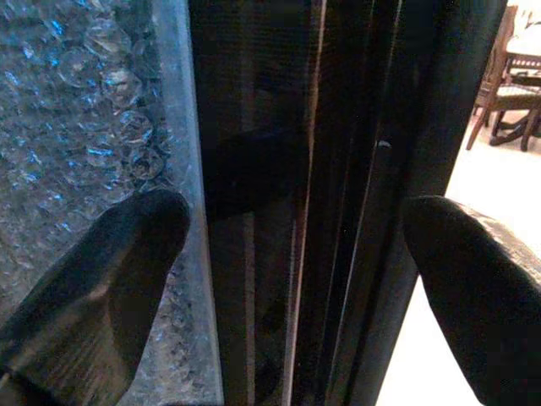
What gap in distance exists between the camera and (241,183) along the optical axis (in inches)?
3.85

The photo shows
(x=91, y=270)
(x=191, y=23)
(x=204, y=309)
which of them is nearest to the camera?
(x=91, y=270)

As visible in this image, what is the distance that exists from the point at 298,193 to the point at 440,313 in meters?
0.049

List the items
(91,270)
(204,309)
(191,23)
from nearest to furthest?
(91,270)
(191,23)
(204,309)

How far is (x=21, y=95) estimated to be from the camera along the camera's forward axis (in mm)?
86

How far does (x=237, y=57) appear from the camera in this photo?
0.275 feet

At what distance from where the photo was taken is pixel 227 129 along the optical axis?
9.2cm

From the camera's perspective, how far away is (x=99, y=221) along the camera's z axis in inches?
2.89

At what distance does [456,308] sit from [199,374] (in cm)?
11.2

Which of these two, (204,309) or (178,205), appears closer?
(178,205)

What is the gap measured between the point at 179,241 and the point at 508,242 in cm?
7.4

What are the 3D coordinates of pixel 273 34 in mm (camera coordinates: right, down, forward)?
(1, -40, 83)

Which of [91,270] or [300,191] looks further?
[300,191]

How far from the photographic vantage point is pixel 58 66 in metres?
0.082

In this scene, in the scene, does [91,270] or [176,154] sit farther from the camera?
[176,154]

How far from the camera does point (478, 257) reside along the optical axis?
0.226ft

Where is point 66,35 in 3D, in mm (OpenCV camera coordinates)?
(-47, -38, 79)

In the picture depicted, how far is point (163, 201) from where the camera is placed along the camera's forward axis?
0.080 m

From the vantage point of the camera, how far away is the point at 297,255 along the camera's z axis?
11.9 centimetres

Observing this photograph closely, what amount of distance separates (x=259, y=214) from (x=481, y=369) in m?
0.066

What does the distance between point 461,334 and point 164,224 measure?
0.070 m

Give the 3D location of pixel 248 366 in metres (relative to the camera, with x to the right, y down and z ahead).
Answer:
(-0.010, 0.071, 0.146)
